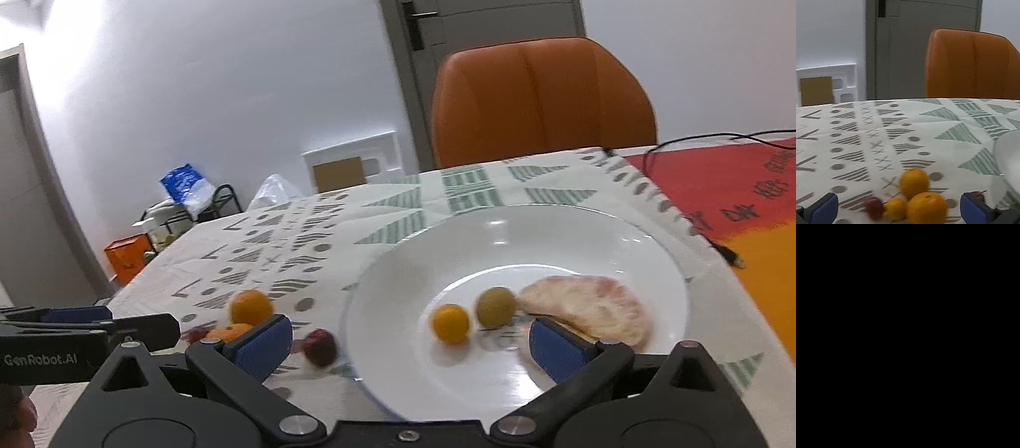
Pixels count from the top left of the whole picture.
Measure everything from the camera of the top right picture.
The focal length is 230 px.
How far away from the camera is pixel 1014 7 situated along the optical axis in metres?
1.261

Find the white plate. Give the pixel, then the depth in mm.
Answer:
[1018,149], 324 mm

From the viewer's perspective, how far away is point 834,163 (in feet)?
0.985

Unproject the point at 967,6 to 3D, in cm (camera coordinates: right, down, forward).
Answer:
(47.0, -84.6, 161.8)

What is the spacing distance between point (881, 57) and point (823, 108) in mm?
1255

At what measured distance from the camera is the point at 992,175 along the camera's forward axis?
0.966 ft

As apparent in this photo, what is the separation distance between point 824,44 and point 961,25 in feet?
3.417

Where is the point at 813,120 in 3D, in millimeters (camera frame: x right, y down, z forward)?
(-186, 13, 423)

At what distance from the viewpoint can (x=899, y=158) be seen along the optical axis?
1.035 ft

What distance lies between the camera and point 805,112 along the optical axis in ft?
1.480

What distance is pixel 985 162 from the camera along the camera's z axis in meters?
0.321

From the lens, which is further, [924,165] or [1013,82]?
[1013,82]

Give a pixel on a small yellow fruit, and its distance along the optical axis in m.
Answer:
(896, 208), 0.220 m

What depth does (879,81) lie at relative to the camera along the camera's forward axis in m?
1.728

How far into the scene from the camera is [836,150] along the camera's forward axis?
0.332 meters

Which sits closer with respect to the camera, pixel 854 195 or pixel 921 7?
pixel 854 195

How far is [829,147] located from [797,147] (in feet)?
0.182

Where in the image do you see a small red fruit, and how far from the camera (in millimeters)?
[873,207], 220 millimeters

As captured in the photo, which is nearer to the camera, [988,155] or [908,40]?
[988,155]

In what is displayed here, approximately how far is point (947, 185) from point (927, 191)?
4.0 centimetres
